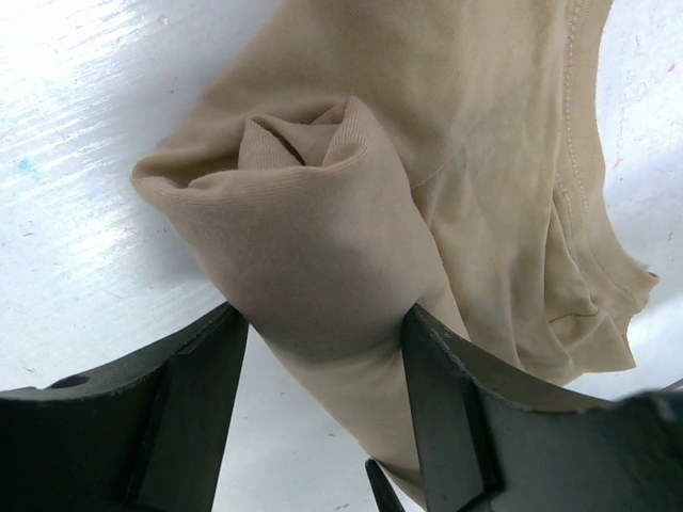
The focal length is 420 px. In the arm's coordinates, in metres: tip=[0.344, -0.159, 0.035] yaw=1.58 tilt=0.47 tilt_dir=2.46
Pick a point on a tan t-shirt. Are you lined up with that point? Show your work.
Tan t-shirt: pixel (392, 155)
Going straight down, the gripper lands at: (323, 308)
Offset right in the image ≈ 0.021 m
Offset up in the image ≈ 0.054 m
Image right, in the arm's axes = (cos(yaw), sin(yaw)) = (cos(1.58), sin(1.58)) = (-0.009, 1.000)
Image up, in the arm's axes = (-sin(yaw), cos(yaw)) = (-1.000, -0.009)
Move = offset right * image right + offset up * image up = 0.021 * (-0.009, 1.000) + 0.054 * (-1.000, -0.009) = (-0.054, 0.021) m
New position = tip + move = (0.344, -0.159) + (-0.054, 0.021) = (0.290, -0.138) m
Distance to move = sqrt((-0.054)^2 + 0.021^2) = 0.058 m
Lined up (within 0.02 m)? 0.058 >= 0.02, so no
